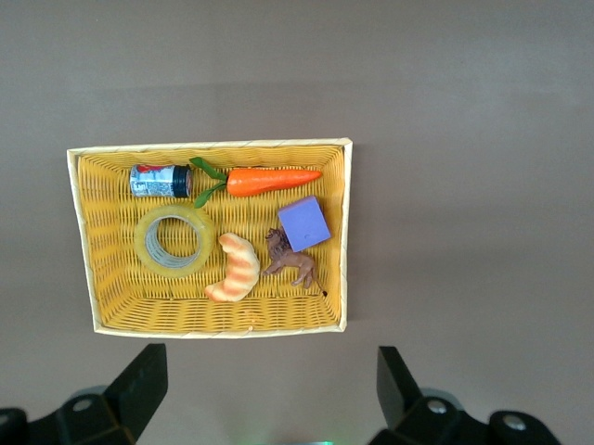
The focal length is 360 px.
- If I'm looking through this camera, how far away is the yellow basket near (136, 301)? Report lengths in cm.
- Its depth is about 59.6 cm.
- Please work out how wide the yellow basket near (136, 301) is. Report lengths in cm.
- It's about 38.6 cm across.
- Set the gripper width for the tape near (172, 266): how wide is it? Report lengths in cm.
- roughly 11.6 cm
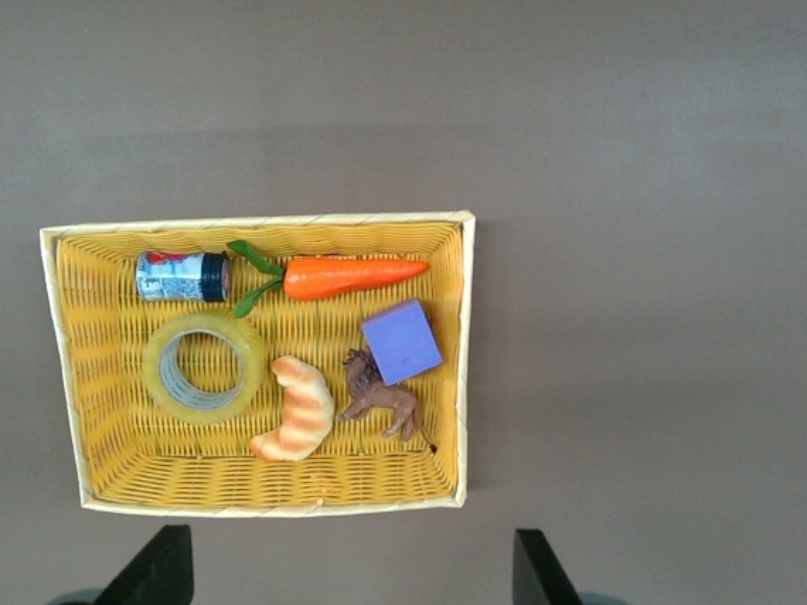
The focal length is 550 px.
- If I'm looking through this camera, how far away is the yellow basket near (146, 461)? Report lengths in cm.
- Its depth is about 59.7 cm.
